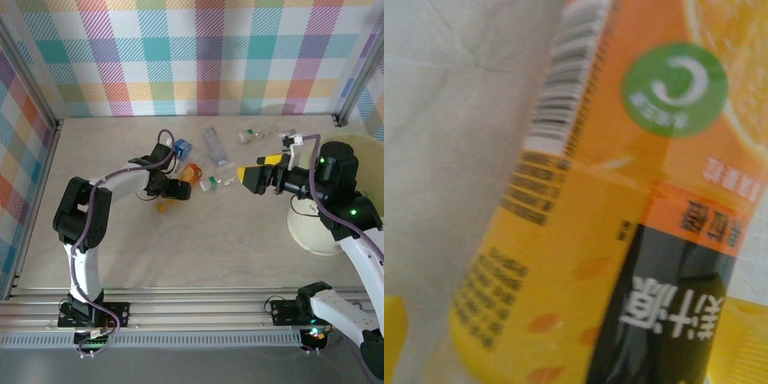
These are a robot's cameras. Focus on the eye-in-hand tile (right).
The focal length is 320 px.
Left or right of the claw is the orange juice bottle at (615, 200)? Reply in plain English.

Aligning the TCP with the orange juice bottle at (615, 200) requires a shift to the right.

